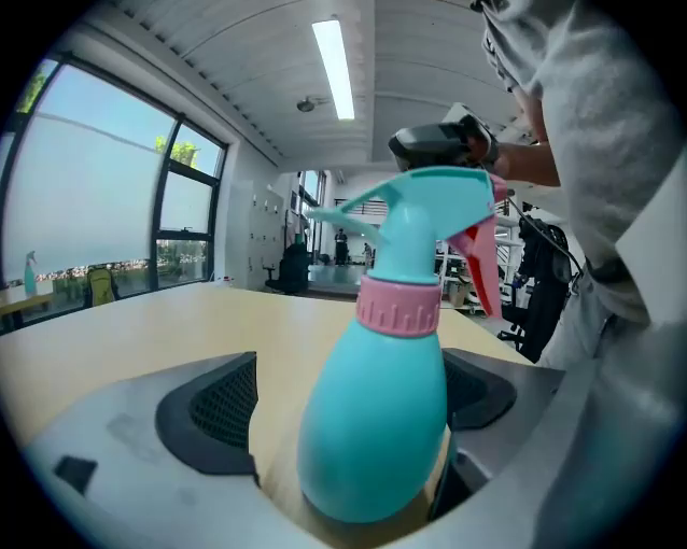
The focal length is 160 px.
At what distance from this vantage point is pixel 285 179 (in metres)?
3.427

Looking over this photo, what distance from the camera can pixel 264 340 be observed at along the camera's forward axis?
0.264m

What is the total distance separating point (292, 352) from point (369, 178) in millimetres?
5498

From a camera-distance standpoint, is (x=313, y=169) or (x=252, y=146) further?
(x=313, y=169)

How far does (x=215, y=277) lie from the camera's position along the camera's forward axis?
212.3cm

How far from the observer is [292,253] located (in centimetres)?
273.6

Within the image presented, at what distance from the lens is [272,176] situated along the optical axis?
292.5 cm

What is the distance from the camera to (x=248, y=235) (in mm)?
1990

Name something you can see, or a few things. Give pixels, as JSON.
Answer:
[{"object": "pink collar", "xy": [397, 306]}]

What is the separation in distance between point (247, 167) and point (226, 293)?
9.003 ft

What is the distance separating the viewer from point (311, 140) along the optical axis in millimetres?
2387

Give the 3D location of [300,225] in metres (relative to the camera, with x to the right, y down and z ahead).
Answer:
(-1.027, -1.182, 3.783)

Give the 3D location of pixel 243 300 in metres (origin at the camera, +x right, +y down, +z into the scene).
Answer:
(-0.301, 0.080, 0.448)

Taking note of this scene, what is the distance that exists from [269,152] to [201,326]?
3.498 m

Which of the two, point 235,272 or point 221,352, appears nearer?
point 221,352

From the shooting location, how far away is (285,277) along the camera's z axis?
2.588 metres

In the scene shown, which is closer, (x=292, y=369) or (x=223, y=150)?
(x=292, y=369)

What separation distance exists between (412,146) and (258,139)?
3.341 meters
